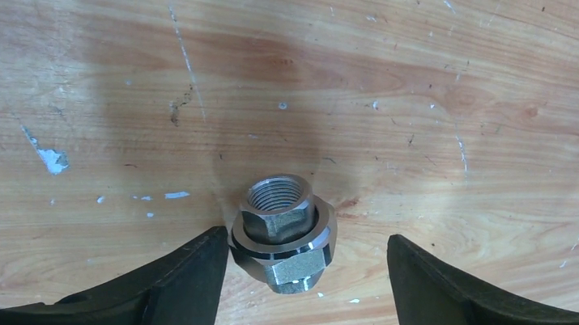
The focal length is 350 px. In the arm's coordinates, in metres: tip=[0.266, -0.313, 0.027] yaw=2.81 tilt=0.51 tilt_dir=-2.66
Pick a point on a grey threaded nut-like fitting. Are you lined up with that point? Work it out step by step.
Grey threaded nut-like fitting: pixel (283, 234)
Where the gripper would land: (306, 240)
Gap right in the picture ~ -0.014 m
Gap up in the picture ~ 0.017 m
Picture right, in the arm's axes = (cos(yaw), sin(yaw)) = (cos(2.81), sin(2.81)) = (-0.946, 0.326)
Picture up, in the arm's axes = (-sin(yaw), cos(yaw)) = (-0.326, -0.946)
Move = gap right * picture right + gap up * picture up = -0.014 * (-0.946, 0.326) + 0.017 * (-0.326, -0.946) = (0.008, -0.021) m
New position = tip + move = (0.266, -0.313) + (0.008, -0.021) = (0.274, -0.334) m
Distance to move = sqrt(0.008**2 + (-0.021)**2) = 0.022 m
Lined up (within 0.02 m)? 0.022 >= 0.02, so no
